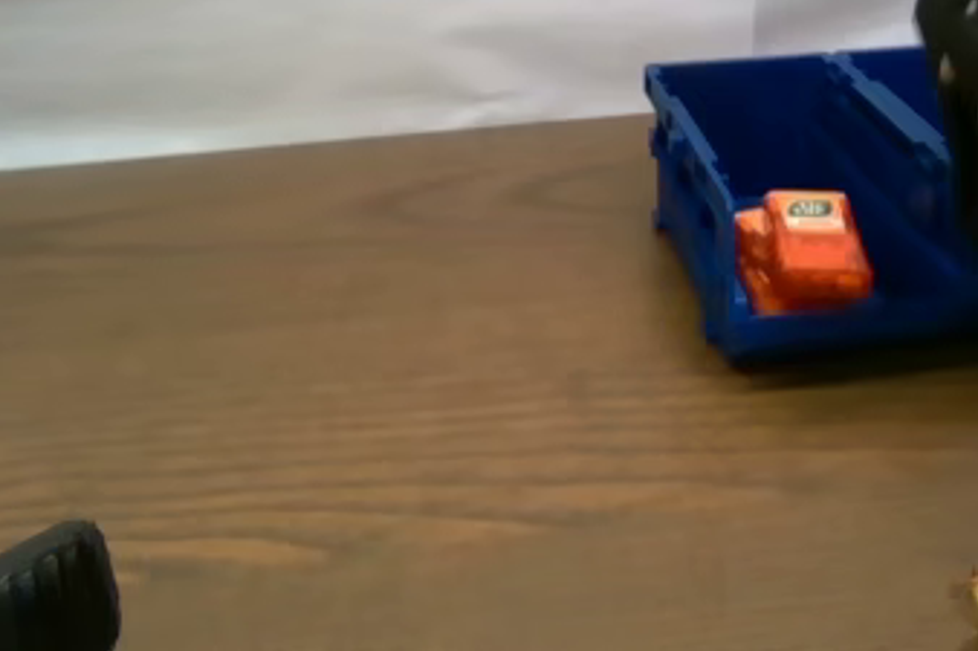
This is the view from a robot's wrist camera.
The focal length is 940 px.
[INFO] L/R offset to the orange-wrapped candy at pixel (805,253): Right by 8.8 cm
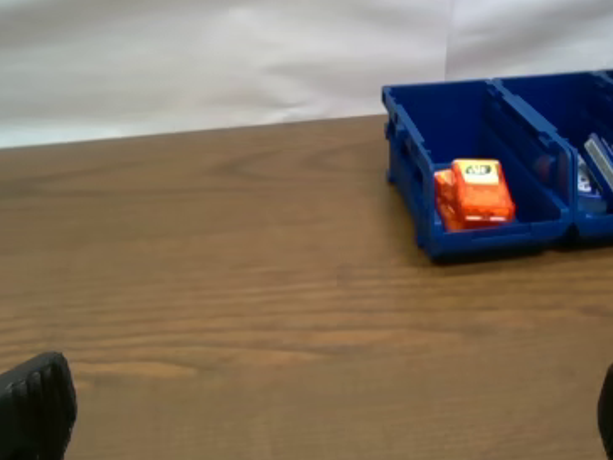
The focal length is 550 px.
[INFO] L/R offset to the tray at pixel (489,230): Right by 9.5 cm
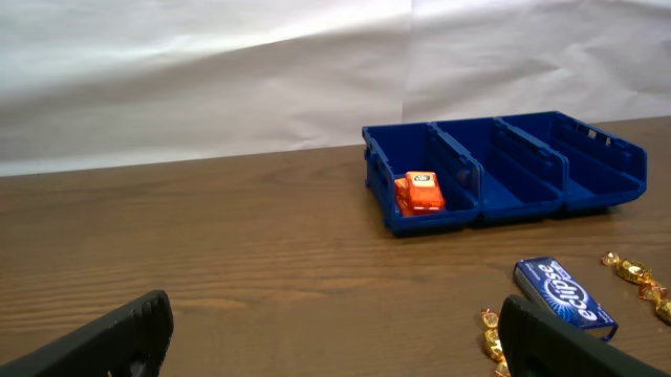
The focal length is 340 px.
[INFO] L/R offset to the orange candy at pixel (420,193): Right by 8.7 cm
